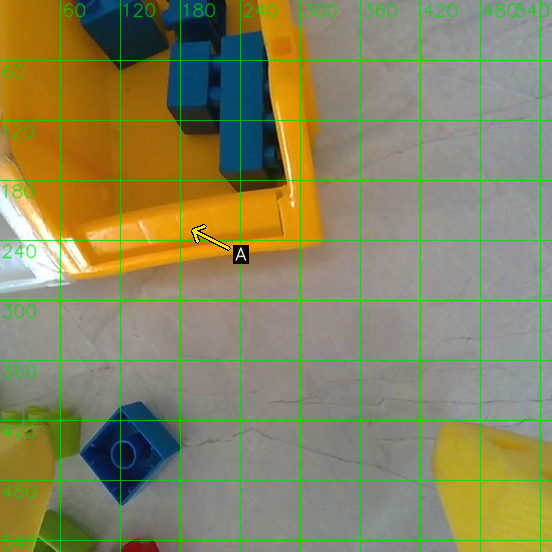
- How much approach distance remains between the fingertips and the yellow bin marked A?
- 11.3 cm.
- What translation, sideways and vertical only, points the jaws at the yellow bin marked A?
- 1.9 cm to the left and 0.6 cm up.
